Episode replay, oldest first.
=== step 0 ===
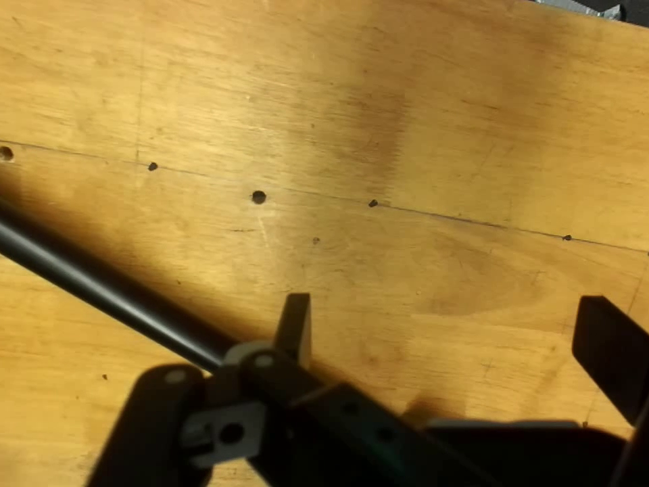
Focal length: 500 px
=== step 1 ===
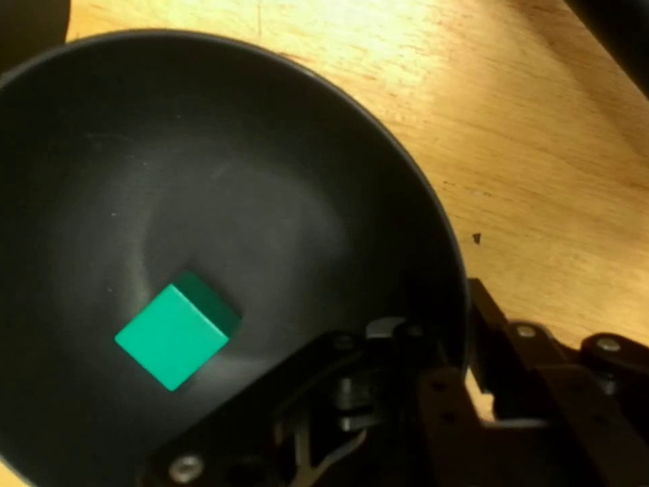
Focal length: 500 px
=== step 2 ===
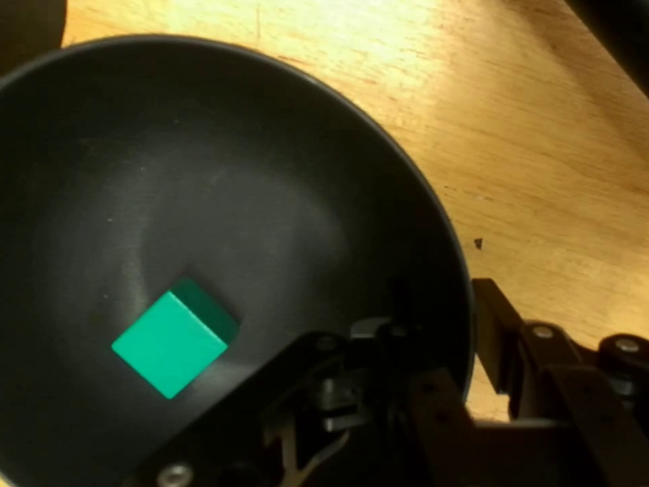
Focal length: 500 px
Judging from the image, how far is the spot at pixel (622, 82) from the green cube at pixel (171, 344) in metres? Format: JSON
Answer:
{"estimate_m": 0.195}
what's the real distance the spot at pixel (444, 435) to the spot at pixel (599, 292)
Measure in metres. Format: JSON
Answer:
{"estimate_m": 0.150}
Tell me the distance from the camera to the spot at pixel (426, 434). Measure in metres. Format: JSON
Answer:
{"estimate_m": 0.082}
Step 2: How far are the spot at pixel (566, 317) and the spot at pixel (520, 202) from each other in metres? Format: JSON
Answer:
{"estimate_m": 0.053}
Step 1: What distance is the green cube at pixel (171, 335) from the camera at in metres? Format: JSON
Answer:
{"estimate_m": 0.187}
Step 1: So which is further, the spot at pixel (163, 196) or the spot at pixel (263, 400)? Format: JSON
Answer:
{"estimate": "spot at pixel (163, 196)"}
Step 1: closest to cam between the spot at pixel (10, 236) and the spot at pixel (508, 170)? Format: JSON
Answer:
{"estimate": "spot at pixel (10, 236)"}
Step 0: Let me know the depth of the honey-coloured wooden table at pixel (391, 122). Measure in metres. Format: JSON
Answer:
{"estimate_m": 0.323}
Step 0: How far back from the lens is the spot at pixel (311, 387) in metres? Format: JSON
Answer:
{"estimate_m": 0.102}
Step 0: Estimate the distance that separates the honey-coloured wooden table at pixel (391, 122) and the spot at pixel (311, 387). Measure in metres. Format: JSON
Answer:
{"estimate_m": 0.251}
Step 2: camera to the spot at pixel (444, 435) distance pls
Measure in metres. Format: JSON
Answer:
{"estimate_m": 0.082}
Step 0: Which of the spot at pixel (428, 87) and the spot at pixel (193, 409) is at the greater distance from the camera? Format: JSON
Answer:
{"estimate": "spot at pixel (428, 87)"}
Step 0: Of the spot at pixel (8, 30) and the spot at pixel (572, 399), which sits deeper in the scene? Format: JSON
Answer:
{"estimate": "spot at pixel (572, 399)"}
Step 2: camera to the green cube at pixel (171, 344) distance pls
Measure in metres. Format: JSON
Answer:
{"estimate_m": 0.189}
